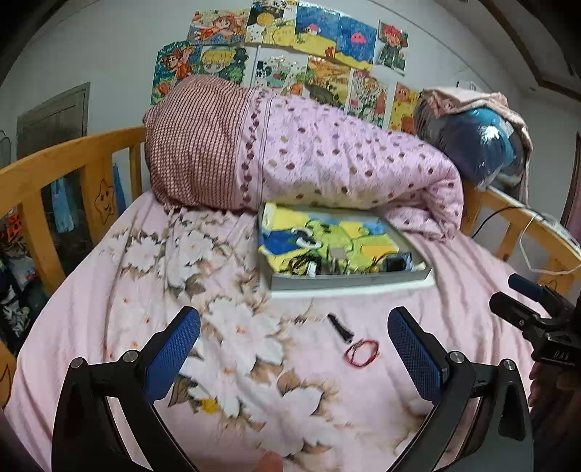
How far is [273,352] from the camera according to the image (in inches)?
9.67

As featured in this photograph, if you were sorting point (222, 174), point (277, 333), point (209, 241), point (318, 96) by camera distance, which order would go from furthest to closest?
point (318, 96), point (222, 174), point (209, 241), point (277, 333)

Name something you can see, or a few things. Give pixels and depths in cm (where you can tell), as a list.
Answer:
- grey tray (349, 282): 36.2 cm
- rolled pink quilt (327, 167): 47.7 cm
- black clip (340, 327): 29.1 cm
- red string bracelet (361, 352)

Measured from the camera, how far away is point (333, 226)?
555 mm

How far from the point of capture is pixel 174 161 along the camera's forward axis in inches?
17.20

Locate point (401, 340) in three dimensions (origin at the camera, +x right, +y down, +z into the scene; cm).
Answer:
(5.2, 4.5, 9.0)

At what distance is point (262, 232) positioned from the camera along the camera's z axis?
432mm

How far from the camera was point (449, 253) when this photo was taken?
50.8 cm

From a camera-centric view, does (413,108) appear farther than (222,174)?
Yes

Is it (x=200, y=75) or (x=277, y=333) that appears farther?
(x=200, y=75)

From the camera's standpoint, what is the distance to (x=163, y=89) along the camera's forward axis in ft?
2.615

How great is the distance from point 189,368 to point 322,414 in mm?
150

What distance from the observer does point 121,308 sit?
0.228m

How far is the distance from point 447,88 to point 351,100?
2.015ft

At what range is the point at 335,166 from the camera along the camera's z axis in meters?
0.482

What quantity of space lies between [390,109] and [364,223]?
1.043 m

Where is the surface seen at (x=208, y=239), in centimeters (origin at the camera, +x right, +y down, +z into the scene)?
(-17.0, -1.2, 43.2)

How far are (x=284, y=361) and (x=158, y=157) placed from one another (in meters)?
0.507
